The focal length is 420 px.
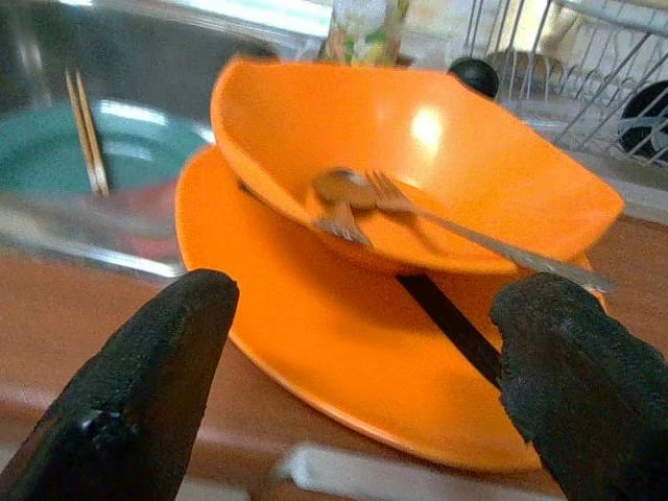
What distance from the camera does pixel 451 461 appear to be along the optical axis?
0.135 meters

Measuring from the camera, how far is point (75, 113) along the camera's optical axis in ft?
1.360

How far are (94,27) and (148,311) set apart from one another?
1.877ft

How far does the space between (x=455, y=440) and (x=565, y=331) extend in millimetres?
87

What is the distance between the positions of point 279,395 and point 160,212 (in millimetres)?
123

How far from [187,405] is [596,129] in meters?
0.407

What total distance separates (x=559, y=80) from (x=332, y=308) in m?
0.420

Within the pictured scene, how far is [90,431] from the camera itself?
5.3 centimetres

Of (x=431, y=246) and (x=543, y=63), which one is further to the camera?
(x=543, y=63)

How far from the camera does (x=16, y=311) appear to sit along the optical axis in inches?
6.85

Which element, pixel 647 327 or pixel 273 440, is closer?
pixel 273 440

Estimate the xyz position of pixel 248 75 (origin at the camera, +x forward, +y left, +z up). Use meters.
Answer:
(0.231, 0.046, 0.094)

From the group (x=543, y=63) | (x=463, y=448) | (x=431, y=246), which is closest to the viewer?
(x=463, y=448)

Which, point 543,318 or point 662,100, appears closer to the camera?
point 543,318

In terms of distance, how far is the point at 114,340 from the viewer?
0.223 ft

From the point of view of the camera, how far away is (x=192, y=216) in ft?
0.680

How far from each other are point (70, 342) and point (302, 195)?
13.4cm

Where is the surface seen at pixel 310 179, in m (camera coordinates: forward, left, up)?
(0.253, 0.013, 0.041)

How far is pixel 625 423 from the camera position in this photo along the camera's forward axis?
0.062 m

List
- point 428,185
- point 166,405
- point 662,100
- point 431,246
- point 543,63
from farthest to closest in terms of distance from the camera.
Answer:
point 543,63 → point 662,100 → point 428,185 → point 431,246 → point 166,405

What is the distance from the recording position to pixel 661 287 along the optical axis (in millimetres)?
263

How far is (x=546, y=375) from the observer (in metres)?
0.079

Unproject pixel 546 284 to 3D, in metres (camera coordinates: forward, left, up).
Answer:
(0.089, -0.046, -0.008)
